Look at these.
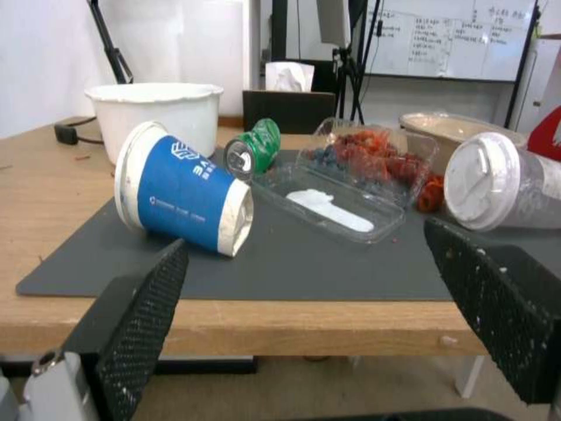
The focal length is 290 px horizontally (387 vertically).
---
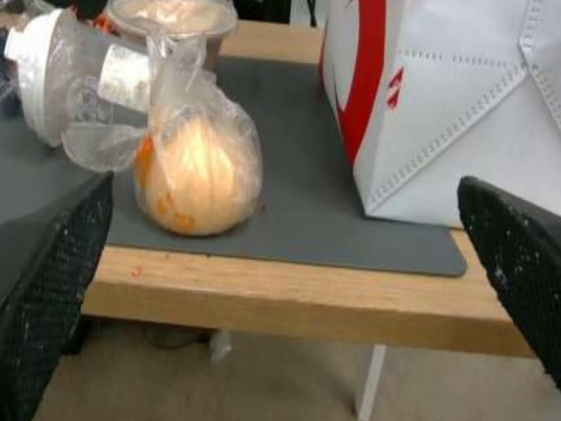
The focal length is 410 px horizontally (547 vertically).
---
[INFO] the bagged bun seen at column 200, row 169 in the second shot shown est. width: 8 cm
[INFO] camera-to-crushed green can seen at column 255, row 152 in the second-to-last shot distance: 42 cm
